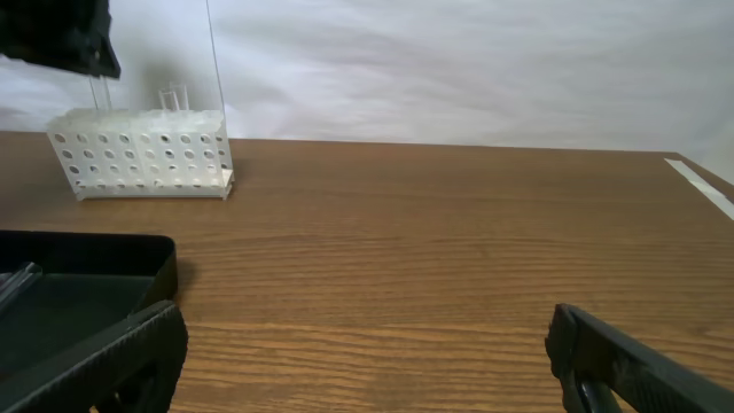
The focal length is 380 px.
point (447, 340) range from camera ... 30 cm
sensor-to-point (98, 218) distance ... 42 cm
lens-to-point (344, 379) distance ... 26 cm
point (94, 99) depth from viewpoint ... 59 cm
3D distance between point (344, 379) and point (343, 40) ... 46 cm
